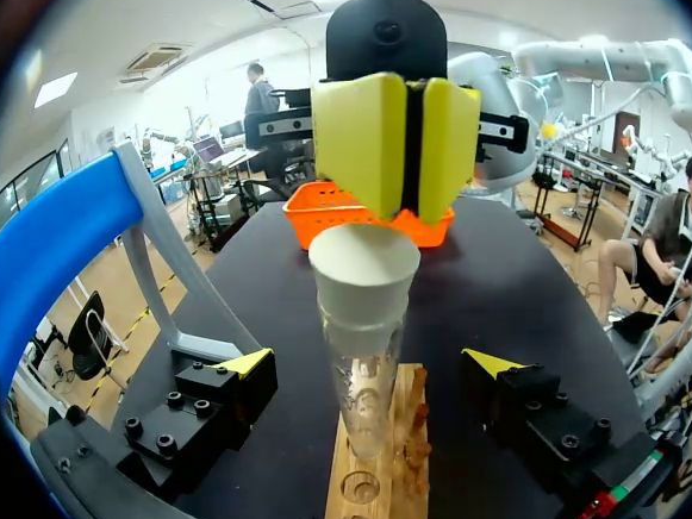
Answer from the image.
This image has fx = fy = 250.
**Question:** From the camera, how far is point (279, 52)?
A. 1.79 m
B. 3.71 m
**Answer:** B. 3.71 m

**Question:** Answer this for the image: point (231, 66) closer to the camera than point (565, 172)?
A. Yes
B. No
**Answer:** B. No

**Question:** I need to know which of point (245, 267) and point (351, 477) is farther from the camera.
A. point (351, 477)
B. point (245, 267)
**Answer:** B. point (245, 267)

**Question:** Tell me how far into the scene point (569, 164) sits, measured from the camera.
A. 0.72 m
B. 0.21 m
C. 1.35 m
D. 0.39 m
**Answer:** C. 1.35 m

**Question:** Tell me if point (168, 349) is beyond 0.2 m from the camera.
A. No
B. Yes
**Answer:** B. Yes

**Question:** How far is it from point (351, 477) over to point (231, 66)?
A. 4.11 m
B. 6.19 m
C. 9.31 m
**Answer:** B. 6.19 m

